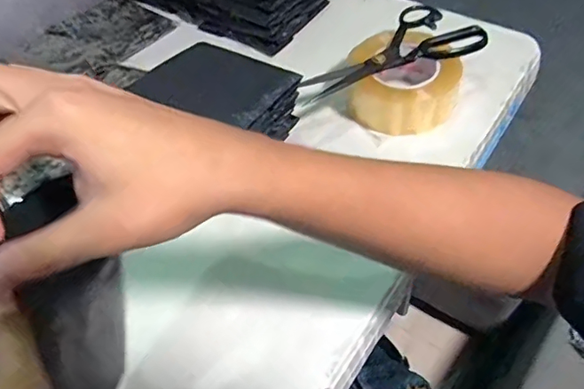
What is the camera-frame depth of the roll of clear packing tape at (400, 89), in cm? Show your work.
Edges: (345, 61), (462, 61)
Physical size across the line of sight ≈ 13.8 cm
Size in the image = 462 - 345 = 117 px
Focal length ≈ 520 px
Depth = focal length · physical size / size in the image = 520 · 13.8 / 117 = 61.3 cm
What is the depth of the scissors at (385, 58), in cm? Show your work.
Edges: (298, 90), (483, 28)
Physical size across the line of sight ≈ 23.2 cm
Size in the image = √((483 - 298)² + (90 - 28)²) = 195 px
Depth = focal length · physical size / size in the image = 520 · 23.2 / 195 = 61.9 cm
